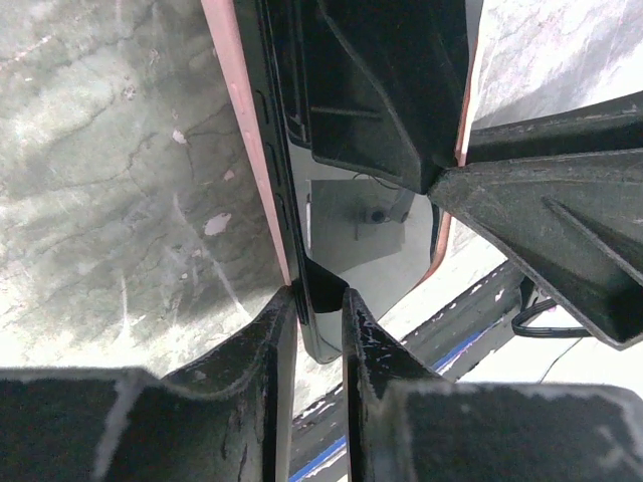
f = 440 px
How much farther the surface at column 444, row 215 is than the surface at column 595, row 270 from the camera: 3.6 centimeters.
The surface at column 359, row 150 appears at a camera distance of 12.4 centimeters.
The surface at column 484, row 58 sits 15.1 centimeters from the camera.
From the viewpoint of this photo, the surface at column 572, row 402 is 3.2 centimeters away.
